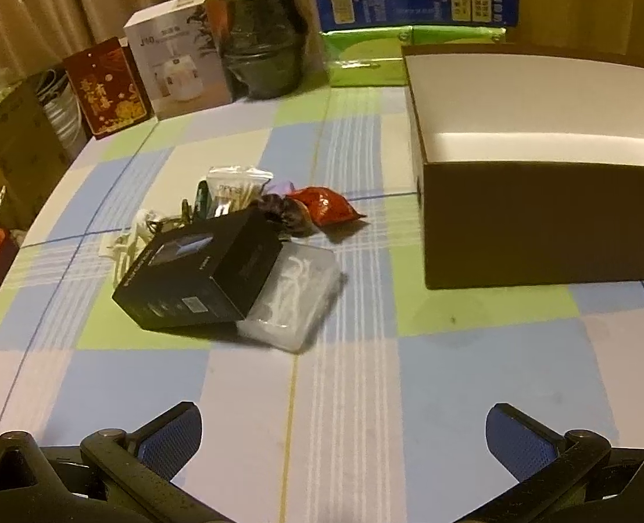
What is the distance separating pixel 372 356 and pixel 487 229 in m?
0.117

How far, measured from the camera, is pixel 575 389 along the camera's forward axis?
24.4cm

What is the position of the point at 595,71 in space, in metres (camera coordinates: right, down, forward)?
(0.297, -0.220, 0.381)

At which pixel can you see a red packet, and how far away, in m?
(325,206), 0.377 m

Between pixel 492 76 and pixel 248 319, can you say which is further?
pixel 492 76

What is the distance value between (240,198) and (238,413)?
202 mm

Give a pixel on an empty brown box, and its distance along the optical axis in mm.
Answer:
(578, 226), 262 mm

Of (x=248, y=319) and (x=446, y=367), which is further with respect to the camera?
(x=248, y=319)

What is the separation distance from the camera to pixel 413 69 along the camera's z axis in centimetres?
42.2

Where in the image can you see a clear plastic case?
(296, 301)

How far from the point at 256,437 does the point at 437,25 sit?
0.532 metres

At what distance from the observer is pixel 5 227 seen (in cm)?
100.5

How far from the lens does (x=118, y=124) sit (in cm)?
64.2

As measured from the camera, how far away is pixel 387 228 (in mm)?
385

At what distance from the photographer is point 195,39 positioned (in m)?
0.552

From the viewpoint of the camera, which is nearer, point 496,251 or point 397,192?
point 496,251

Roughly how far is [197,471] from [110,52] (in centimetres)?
59.5

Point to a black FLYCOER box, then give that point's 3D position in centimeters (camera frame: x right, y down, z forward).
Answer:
(200,275), at (-7.9, 0.8, 27.6)

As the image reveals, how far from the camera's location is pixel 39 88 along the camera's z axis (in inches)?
47.83

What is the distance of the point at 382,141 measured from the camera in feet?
1.597

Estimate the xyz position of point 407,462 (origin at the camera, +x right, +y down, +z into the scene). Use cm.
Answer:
(5.0, 11.9, 23.5)
